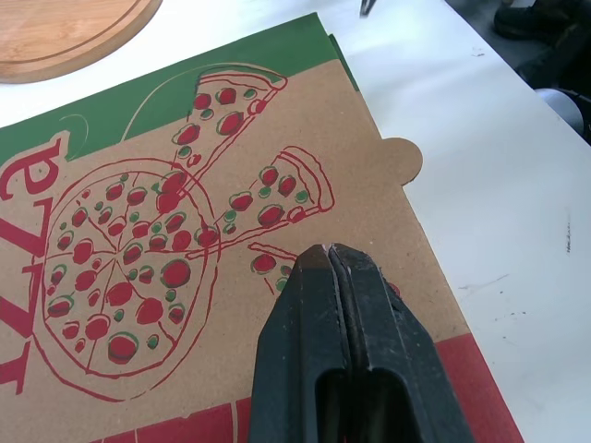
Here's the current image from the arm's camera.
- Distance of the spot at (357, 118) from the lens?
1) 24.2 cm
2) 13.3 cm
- 2
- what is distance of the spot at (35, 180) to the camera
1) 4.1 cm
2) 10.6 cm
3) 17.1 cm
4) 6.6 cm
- 3
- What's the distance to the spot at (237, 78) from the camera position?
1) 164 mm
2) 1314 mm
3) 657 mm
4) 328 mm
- 1
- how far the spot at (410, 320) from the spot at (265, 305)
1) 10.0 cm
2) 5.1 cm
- 2
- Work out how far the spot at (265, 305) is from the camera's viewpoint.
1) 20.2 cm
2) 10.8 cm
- 2
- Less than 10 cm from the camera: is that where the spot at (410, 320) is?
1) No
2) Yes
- 2
